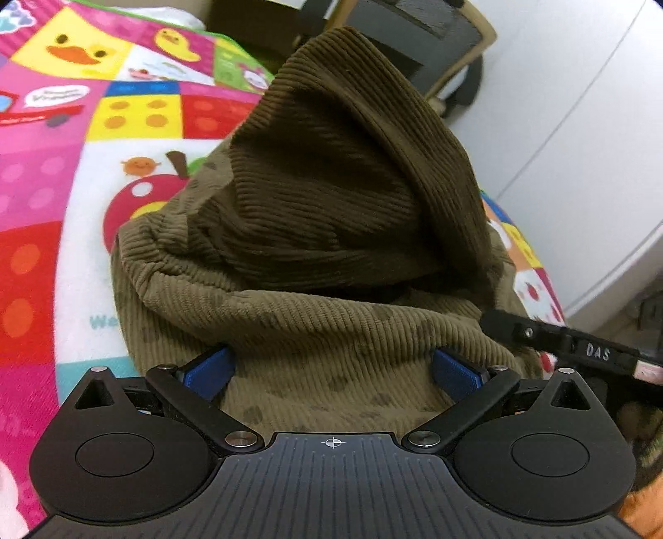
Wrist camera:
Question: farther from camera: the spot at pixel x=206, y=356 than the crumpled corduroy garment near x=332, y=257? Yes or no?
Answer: No

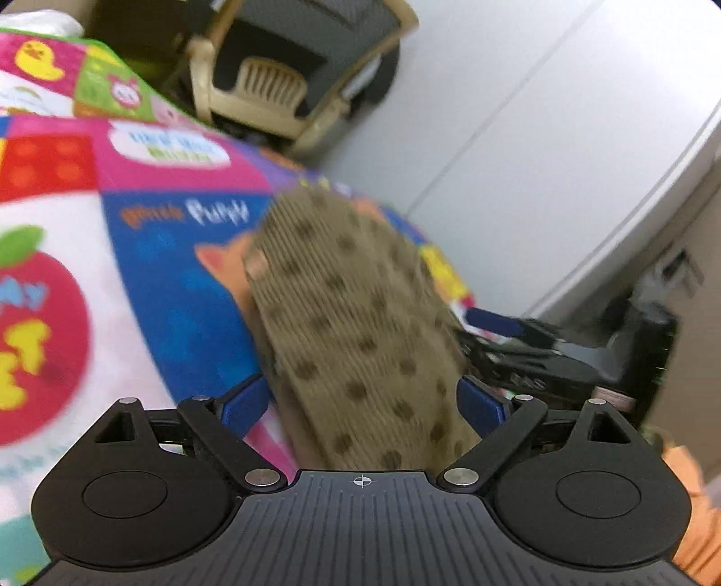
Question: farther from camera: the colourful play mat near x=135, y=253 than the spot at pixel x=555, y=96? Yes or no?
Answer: No

